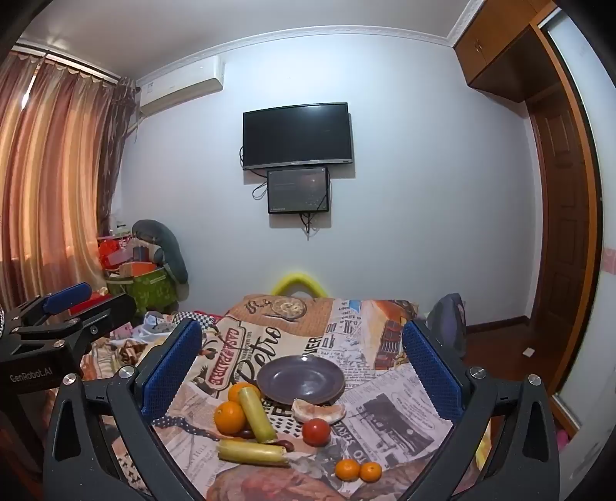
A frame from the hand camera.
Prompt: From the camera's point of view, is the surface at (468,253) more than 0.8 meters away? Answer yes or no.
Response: Yes.

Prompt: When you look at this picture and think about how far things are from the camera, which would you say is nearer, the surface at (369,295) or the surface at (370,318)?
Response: The surface at (370,318).

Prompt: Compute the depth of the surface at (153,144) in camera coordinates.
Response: Approximately 1.63 meters.

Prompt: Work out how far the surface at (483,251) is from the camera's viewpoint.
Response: Approximately 1.40 meters.

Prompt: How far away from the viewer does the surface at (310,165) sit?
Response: Approximately 1.45 meters.

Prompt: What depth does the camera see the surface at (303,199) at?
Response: Approximately 1.47 meters.

